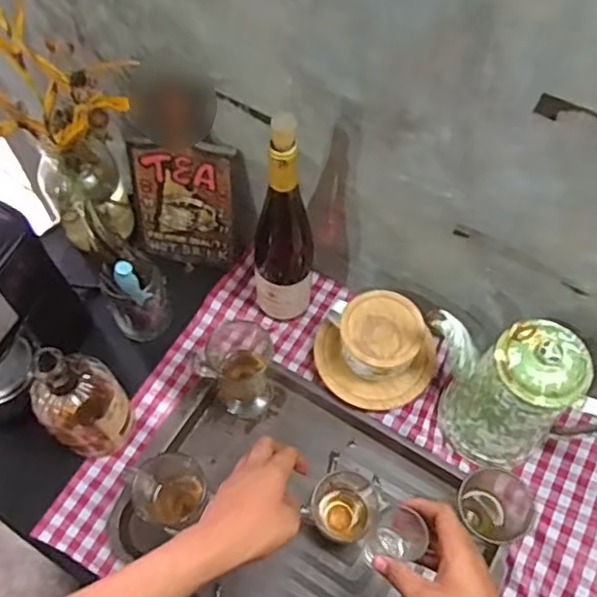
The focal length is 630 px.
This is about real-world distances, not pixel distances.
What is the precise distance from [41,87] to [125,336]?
1.080 feet

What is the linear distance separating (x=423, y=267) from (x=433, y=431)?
20.8 cm

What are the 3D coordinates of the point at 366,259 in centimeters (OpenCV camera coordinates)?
(8.6, -4.8, 81.4)

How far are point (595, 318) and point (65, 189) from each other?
2.148 feet

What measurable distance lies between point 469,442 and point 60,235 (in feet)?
2.06

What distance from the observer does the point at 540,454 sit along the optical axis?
2.593 ft

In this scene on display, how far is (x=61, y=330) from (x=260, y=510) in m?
0.41

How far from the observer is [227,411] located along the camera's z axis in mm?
818

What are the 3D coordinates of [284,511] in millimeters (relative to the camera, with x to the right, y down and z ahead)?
(-12, 184, 538)

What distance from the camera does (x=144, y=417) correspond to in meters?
0.80

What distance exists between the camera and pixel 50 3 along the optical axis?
2.417 ft

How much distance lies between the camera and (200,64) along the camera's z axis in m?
0.69

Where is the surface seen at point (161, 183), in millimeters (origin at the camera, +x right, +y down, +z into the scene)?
(-177, -146, 811)

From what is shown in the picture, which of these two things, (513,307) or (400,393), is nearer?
(513,307)

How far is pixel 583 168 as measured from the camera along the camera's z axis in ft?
1.75

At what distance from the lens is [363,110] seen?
62.0 cm

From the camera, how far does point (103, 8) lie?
0.71m

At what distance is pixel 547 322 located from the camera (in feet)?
2.21

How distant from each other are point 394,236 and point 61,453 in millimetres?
488
